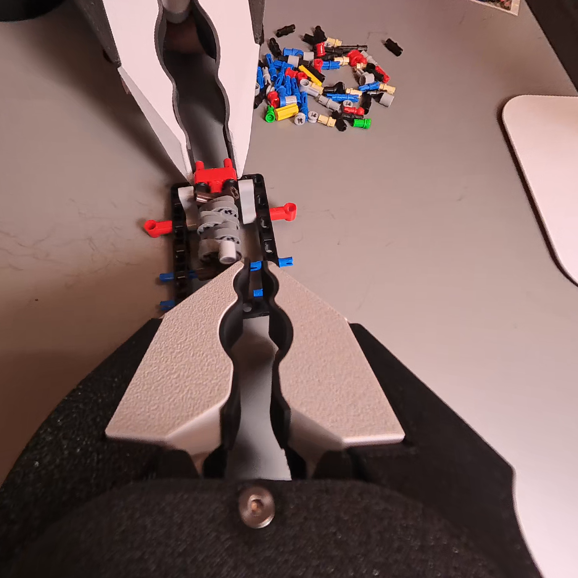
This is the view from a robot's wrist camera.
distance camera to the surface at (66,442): 0.058 meters
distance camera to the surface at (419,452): 0.064 meters
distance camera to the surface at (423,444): 0.065 meters
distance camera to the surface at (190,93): 0.215 meters
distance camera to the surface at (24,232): 0.161 meters
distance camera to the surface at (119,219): 0.173 meters
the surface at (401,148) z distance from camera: 0.229 meters
